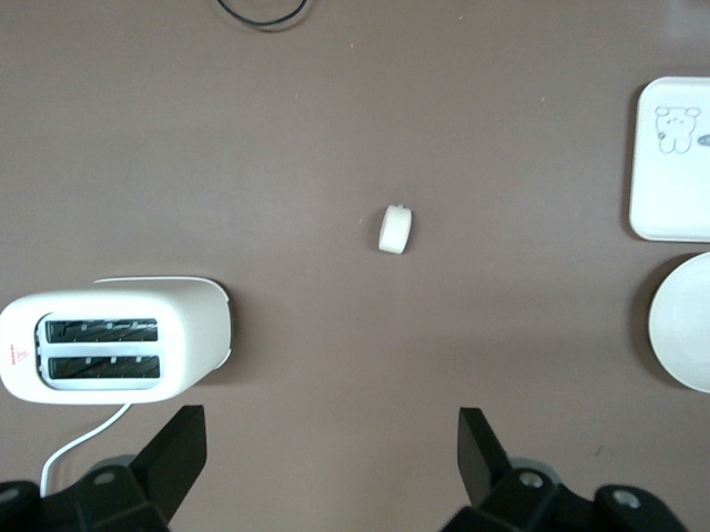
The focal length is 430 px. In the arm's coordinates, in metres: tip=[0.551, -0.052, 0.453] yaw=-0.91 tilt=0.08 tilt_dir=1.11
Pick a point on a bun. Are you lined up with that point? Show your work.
Bun: at (396, 229)
Going straight down, the gripper lands at: (362, 308)
Gap right in the image ≈ 0.047 m
Gap up in the image ≈ 0.108 m
Image right, in the arm's axes = (cos(yaw), sin(yaw)) = (cos(-0.91), sin(-0.91)) = (0.614, -0.790)
Image up, in the arm's axes = (-sin(yaw), cos(yaw)) = (0.790, 0.614)
Move = gap right × image right + gap up × image up = 0.047 × (0.614, -0.790) + 0.108 × (0.790, 0.614) = (0.114, 0.029) m
Target = tip + move = (0.551, -0.052) + (0.114, 0.029) = (0.665, -0.023) m
Distance to move = √(0.114² + 0.029²) = 0.118 m
Lined up (within 0.02 m)? 0.118 ≥ 0.02, so no
